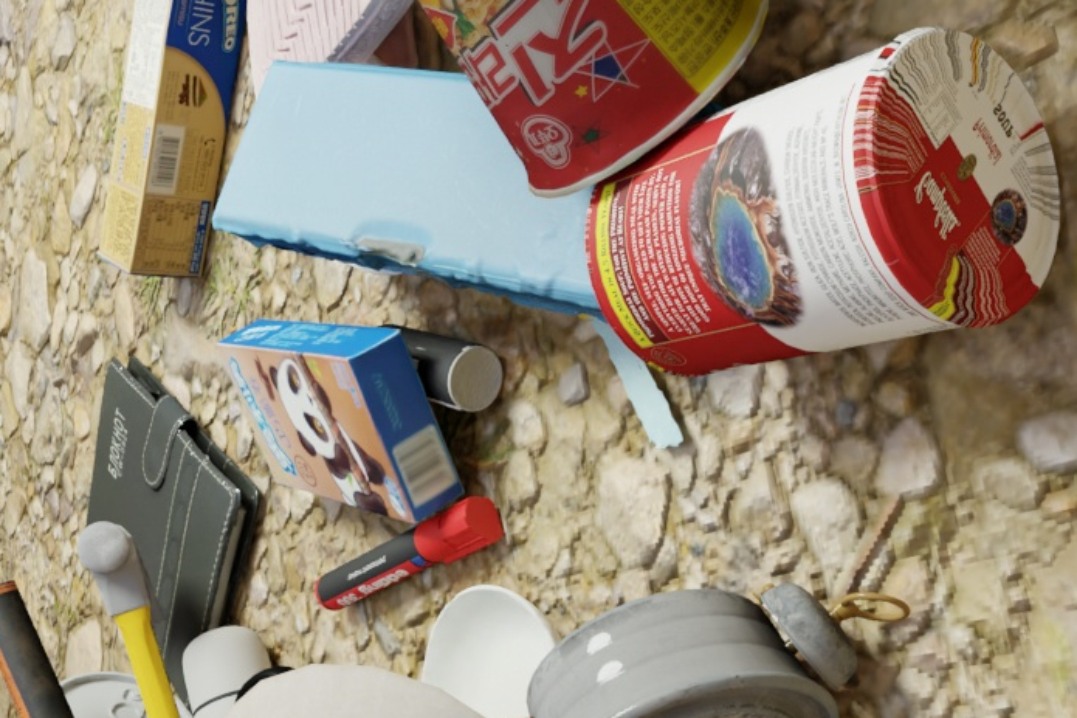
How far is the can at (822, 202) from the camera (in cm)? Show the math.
Edge pixels: (601, 315), (1045, 127)
True size ≈ 15.3 cm
Apparent size = √((1045 − 601)² + (315 − 127)²) = 482 px
Focal length ≈ 1420 px
Depth = focal length × true size ÷ apparent size = 1420 × 15.3 ÷ 482 = 45.1 cm
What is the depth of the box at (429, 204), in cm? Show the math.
Edge pixels: (213, 216), (601, 307)
True size ≈ 17.1 cm
Apparent size = √((601 − 213)² + (307 − 216)²) = 399 px
Depth = focal length × true size ÷ apparent size = 1420 × 17.1 ÷ 399 = 60.9 cm
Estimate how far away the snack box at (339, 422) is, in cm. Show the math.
Edge pixels: (306, 322), (399, 522)
True size ≈ 11.0 cm
Apparent size = √((399 − 306)² + (522 − 322)²) = 221 px
Depth = focal length × true size ÷ apparent size = 1420 × 11.0 ÷ 221 = 70.7 cm
